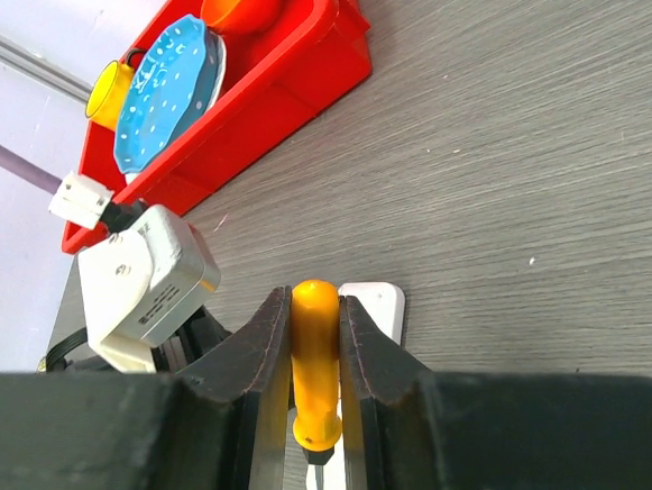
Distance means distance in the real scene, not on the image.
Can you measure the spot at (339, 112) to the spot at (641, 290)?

Estimated: 0.259 meters.

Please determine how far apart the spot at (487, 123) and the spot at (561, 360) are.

My estimate is 0.148 meters.

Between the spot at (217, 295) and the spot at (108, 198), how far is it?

Roughly 0.242 meters.

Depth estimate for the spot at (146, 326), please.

Its depth is about 0.161 meters.

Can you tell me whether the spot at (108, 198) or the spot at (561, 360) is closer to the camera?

It's the spot at (108, 198).

